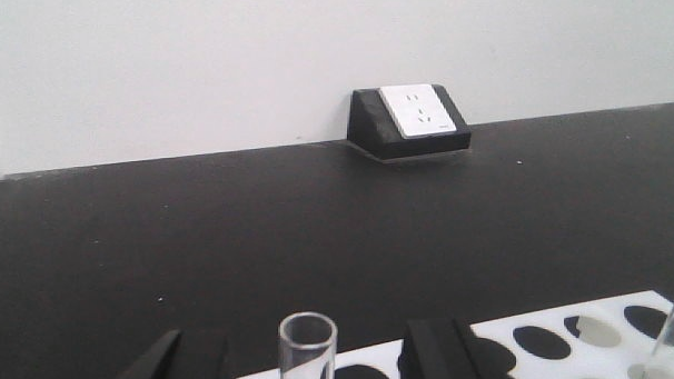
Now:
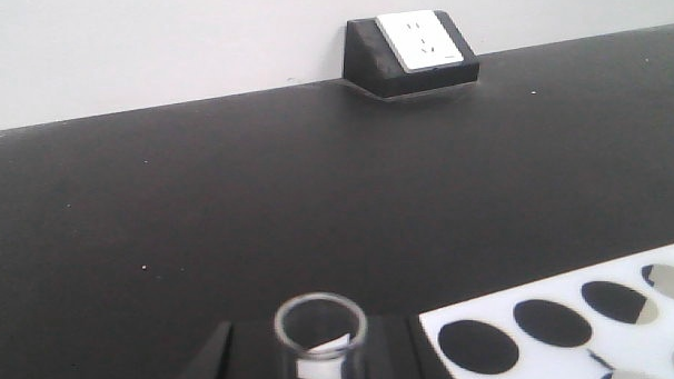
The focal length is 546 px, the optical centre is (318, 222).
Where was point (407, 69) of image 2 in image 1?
[405, 135]
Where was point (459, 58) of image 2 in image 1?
[453, 128]
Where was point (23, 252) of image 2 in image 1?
[56, 280]
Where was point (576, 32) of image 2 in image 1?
[565, 108]
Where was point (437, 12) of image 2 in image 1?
[435, 86]
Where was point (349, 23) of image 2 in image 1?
[355, 92]
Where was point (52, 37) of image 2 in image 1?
[92, 93]
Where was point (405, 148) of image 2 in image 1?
[398, 206]
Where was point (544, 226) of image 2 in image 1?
[516, 282]
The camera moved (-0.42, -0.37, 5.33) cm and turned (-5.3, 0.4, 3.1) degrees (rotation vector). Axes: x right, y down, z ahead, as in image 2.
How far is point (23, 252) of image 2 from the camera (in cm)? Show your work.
In image 1: (56, 280)
Lens distortion: small
Without the rotation = (56, 280) rotated by (5.3, -0.4, -3.1) degrees = (55, 244)
Shift in x = 55 − 23 = 32 px
Pixels from centre = 55 − 318 = -263 px
Depth = (focal length × move right − pixels from centre × move ahead) ÷ shift = (546 × (-0.42) − (-263) × 5.33) ÷ 32 = (-229.32 − (-1401.79)) ÷ 32 = 1172.47 ÷ 32 = 36.6 cm
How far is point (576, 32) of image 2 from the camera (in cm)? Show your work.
In image 1: (565, 108)
Lens distortion: small
Without the rotation = (565, 108) rotated by (5.3, -0.4, -3.1) degrees = (559, 41)
Shift in x = 559 − 576 = -17 px
Pixels from centre = 559 − 318 = 241 px
Depth = (focal length × move right − pixels from centre × move ahead) ÷ shift = (546 × (-0.42) − 241 × 5.33) ÷ (-17) = (-229.32 − 1284.53) ÷ (-17) = -1513.85 ÷ (-17) = 89.0 cm
